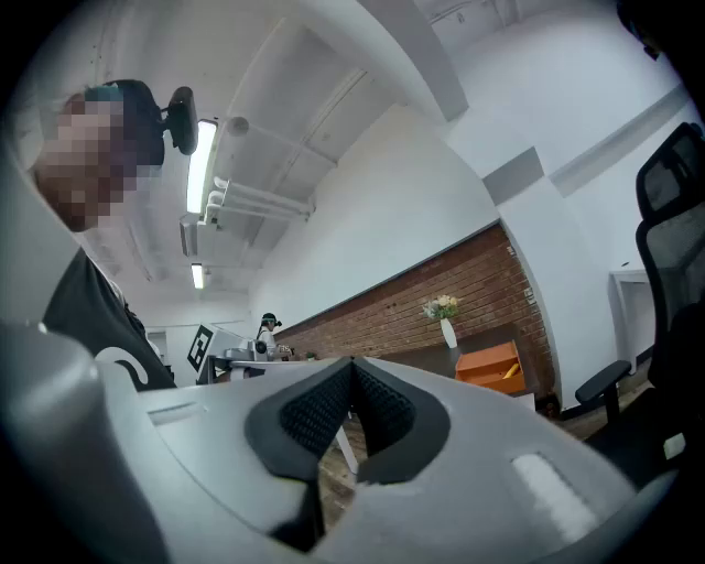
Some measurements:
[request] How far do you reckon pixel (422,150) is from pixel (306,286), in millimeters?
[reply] around 1367 millimeters
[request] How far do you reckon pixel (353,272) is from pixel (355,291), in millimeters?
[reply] around 133 millimeters
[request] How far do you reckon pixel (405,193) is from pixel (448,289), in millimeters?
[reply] around 601 millimeters
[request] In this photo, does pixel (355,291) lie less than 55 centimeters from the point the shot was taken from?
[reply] no
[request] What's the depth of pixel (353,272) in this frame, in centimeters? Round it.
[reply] around 117 centimeters
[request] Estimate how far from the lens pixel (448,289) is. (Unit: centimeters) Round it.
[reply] around 81 centimeters
